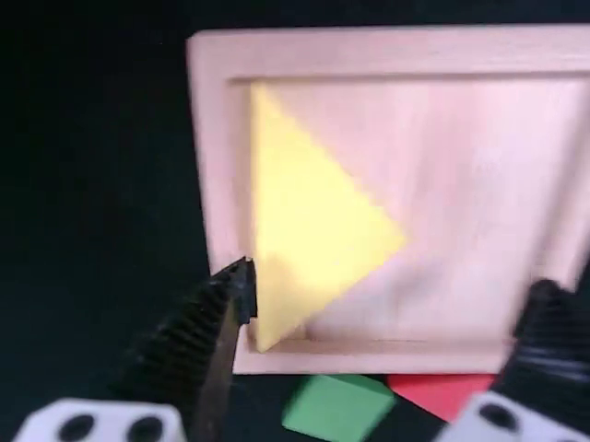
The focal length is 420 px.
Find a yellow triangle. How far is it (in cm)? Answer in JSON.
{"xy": [305, 249], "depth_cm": 13.8}
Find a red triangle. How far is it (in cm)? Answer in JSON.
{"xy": [439, 391], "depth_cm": 17.3}
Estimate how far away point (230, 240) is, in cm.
14.2
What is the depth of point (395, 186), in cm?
13.6
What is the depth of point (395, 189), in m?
0.137
